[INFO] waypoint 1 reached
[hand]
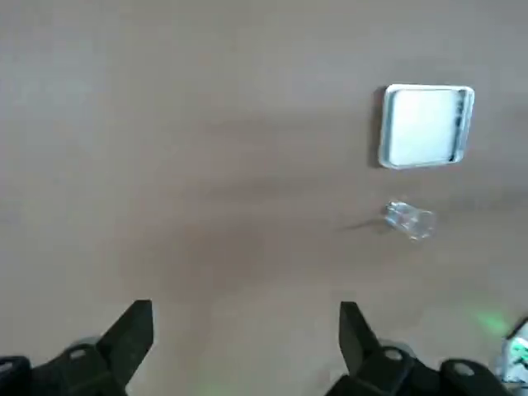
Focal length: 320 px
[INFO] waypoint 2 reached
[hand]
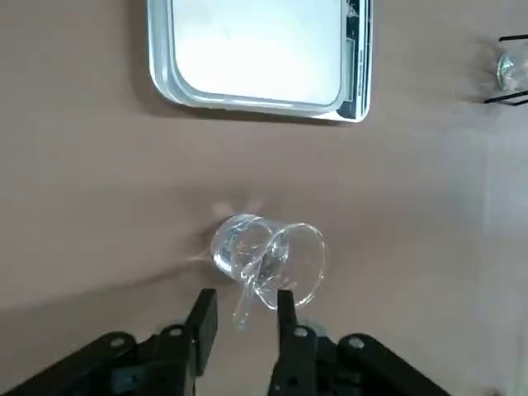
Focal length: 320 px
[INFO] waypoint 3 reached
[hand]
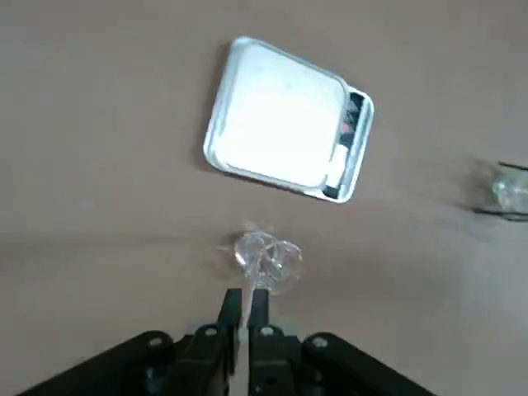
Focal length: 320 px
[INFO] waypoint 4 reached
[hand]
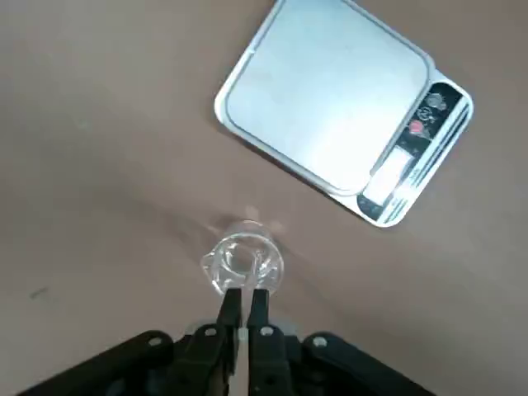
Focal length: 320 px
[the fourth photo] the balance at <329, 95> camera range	27.1 cm
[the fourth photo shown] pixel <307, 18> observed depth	26.4 cm
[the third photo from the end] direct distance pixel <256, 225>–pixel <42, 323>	14.9 cm
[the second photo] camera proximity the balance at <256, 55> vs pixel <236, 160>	the balance at <256, 55>
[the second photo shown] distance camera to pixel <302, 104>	24.2 cm
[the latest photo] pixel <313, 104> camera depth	27.1 cm
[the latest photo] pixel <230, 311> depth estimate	12.6 cm
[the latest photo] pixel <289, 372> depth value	8.2 cm
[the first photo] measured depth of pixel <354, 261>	66.7 cm
